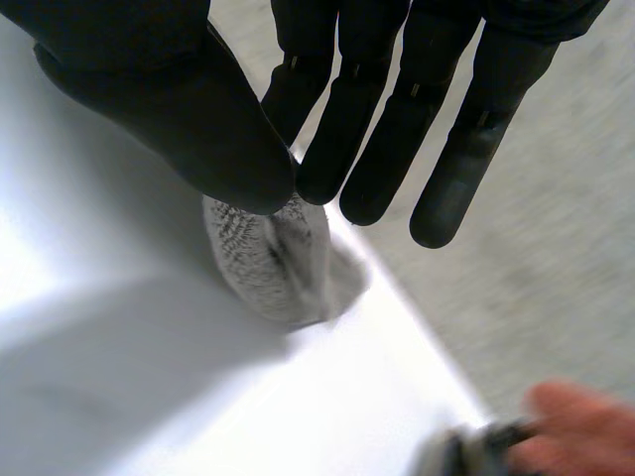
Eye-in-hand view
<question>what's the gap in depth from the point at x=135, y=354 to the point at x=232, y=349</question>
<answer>approximately 5.6 centimetres</answer>
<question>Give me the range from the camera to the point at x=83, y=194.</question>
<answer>approximately 25.2 centimetres</answer>
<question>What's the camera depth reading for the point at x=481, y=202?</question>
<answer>approximately 56.9 centimetres</answer>
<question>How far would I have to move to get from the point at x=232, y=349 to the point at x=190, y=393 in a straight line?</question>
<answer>approximately 4.9 centimetres</answer>
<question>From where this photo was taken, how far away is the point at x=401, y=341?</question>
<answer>approximately 50.7 centimetres</answer>
